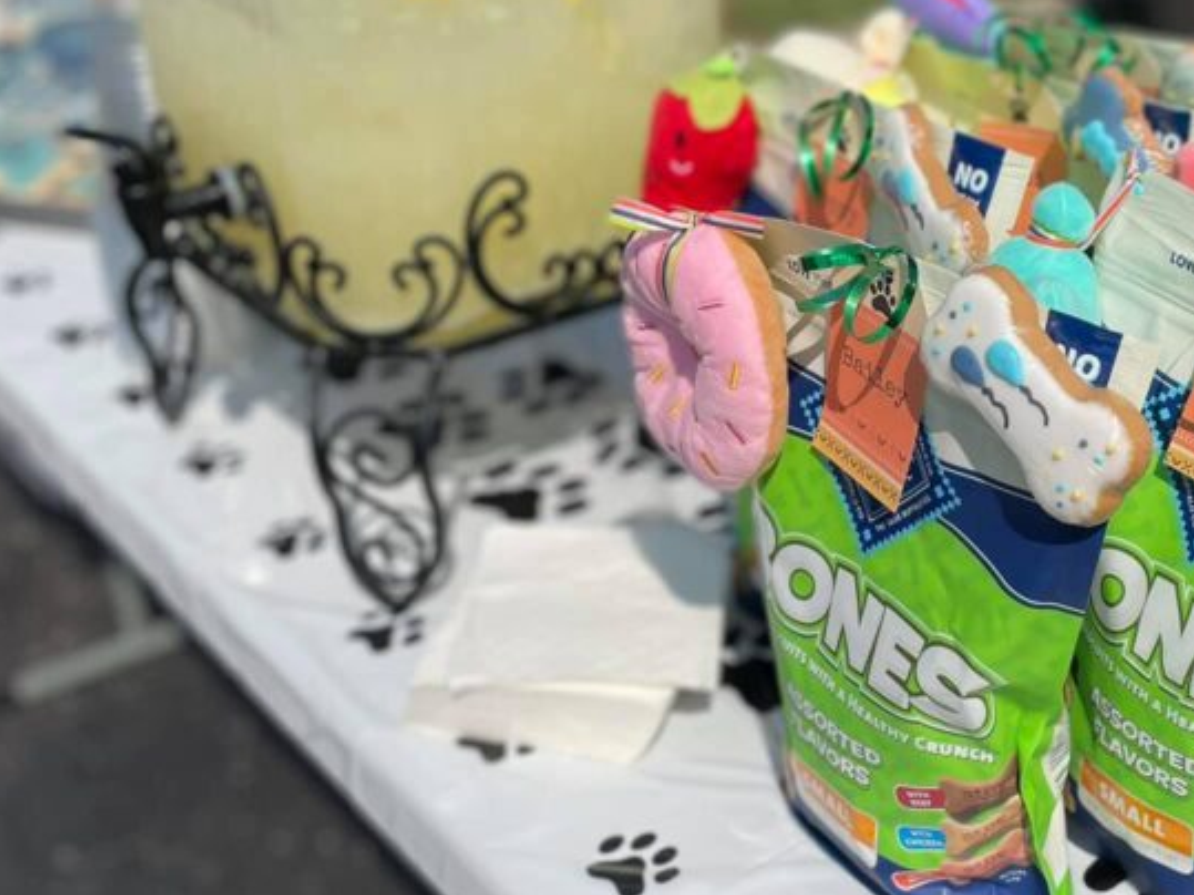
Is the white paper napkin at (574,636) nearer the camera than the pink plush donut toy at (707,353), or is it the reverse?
pink plush donut toy
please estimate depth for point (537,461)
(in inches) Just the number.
45.7
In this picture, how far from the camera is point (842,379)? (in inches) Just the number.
31.2
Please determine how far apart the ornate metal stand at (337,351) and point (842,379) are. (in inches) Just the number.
12.6
